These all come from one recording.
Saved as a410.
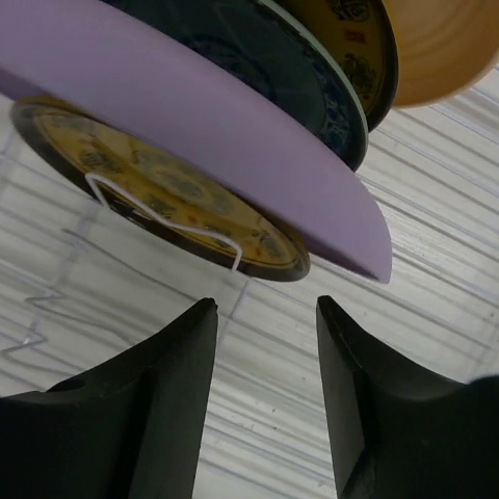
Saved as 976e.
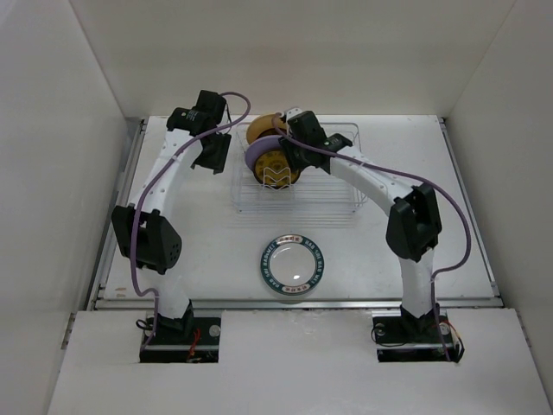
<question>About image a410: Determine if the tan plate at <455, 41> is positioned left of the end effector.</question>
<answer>No</answer>
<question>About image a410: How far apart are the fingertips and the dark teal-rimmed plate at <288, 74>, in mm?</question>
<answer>Approx. 91mm</answer>
